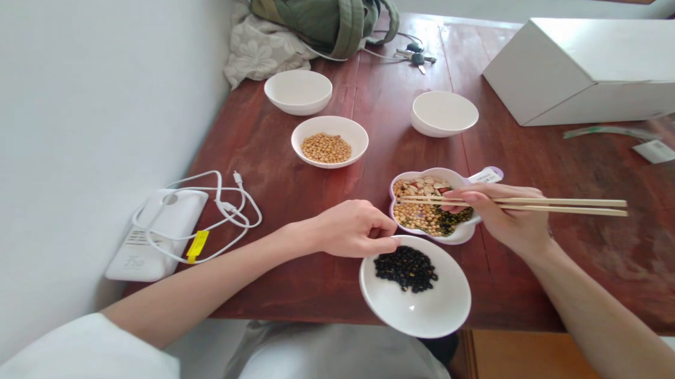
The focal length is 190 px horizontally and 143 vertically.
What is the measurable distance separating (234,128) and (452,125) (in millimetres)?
395

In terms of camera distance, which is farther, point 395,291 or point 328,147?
point 328,147

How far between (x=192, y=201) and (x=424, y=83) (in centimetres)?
55.0

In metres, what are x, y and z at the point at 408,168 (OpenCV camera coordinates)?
(0.129, -0.051, 0.331)

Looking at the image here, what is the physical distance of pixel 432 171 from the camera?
0.998ft

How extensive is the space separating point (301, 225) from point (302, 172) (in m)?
0.125

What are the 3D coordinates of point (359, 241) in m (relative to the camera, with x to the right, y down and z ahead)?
(0.026, 0.077, 0.220)

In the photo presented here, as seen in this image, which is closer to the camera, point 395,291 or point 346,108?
point 395,291

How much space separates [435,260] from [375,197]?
0.453 feet

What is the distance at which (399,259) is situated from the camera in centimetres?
26.3

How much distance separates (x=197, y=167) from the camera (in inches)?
13.49

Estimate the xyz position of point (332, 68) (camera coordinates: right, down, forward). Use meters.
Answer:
(-0.012, -0.381, 0.420)

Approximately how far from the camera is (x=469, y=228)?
0.264 meters

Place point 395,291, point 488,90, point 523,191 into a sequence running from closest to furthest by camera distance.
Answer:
point 523,191 → point 395,291 → point 488,90

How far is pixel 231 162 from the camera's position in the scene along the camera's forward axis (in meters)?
0.338

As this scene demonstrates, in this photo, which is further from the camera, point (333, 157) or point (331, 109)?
point (331, 109)

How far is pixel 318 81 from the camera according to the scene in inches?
12.69

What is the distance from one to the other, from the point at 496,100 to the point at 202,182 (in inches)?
24.86

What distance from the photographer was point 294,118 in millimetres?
368

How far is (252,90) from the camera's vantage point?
1.287 feet

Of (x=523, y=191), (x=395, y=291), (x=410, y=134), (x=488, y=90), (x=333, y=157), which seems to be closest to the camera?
(x=523, y=191)

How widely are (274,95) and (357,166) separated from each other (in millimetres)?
217

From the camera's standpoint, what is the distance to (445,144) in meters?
0.349
